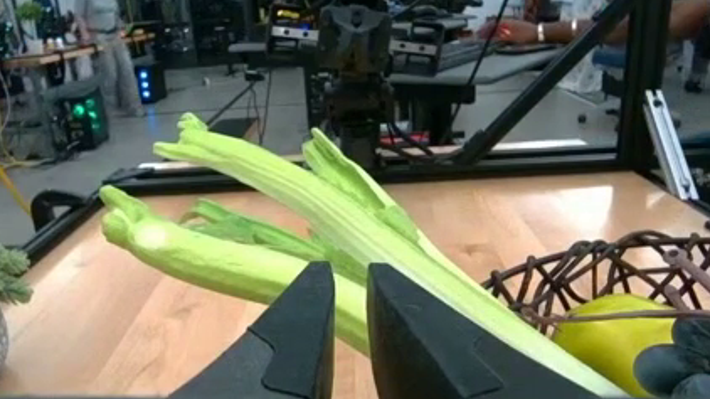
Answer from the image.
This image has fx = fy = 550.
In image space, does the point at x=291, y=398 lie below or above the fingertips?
In the picture, the point at x=291, y=398 is below the fingertips.
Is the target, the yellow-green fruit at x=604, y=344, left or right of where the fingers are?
From what I can see, right.
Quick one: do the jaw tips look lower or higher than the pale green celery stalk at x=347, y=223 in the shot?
In the shot, the jaw tips appear lower than the pale green celery stalk at x=347, y=223.
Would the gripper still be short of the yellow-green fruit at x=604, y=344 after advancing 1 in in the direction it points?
yes
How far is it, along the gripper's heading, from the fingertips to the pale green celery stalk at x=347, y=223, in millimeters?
About 79 mm along the axis.
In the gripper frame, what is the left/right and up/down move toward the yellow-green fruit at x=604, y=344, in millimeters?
It's 102 mm right and 62 mm down in the gripper's frame.
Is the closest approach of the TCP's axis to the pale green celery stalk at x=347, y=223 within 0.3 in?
no
